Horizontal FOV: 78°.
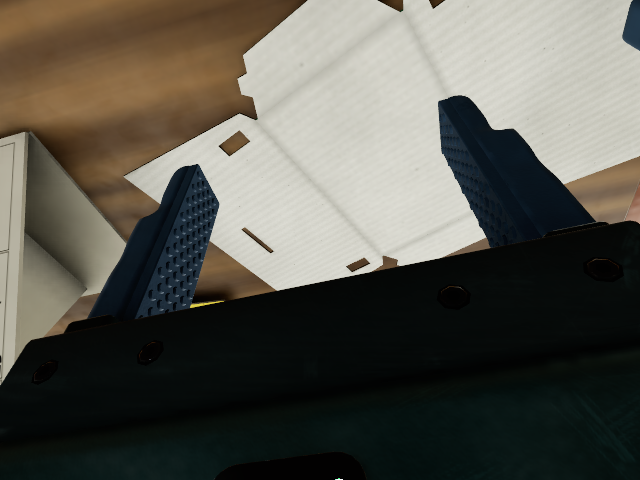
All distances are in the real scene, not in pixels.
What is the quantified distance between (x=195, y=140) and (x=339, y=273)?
0.211m

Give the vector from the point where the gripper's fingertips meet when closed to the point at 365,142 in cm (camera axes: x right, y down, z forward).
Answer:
(3.8, -4.9, 18.0)

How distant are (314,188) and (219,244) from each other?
120 mm

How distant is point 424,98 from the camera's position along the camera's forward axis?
0.998ft

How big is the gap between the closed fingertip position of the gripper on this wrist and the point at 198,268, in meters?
0.060

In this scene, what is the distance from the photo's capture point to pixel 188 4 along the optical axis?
0.256 meters

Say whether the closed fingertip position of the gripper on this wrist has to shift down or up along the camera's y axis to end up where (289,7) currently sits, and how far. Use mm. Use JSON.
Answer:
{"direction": "up", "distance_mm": 120}

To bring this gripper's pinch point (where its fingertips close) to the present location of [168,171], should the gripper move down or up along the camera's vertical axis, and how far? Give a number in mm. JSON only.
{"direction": "up", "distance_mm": 28}

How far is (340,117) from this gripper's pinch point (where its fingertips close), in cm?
17.6

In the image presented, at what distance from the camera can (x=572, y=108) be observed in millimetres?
314

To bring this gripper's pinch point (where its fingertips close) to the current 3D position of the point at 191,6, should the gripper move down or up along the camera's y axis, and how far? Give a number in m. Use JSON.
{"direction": "up", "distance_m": 0.119}

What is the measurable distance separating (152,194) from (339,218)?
17.4 cm

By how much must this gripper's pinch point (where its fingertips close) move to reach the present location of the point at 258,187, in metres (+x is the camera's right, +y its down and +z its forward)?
(-0.055, -0.016, 0.208)

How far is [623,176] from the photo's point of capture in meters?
0.367

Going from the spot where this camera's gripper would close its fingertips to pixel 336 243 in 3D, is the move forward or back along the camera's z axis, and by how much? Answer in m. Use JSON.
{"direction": "forward", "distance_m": 0.263}

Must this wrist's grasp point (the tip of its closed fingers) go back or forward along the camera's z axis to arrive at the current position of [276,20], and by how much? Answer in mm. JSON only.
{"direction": "forward", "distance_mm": 115}

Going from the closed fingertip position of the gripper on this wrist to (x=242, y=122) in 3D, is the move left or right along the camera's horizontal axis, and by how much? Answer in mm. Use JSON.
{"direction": "left", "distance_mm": 61}

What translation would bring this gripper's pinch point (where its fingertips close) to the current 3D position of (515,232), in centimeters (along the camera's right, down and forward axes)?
(4.2, 3.0, -6.4)

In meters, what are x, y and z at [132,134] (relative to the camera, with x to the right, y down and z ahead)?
(-0.150, -0.085, 0.319)

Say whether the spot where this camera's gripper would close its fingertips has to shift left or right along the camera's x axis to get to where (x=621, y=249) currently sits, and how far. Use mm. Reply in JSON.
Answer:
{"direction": "right", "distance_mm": 44}
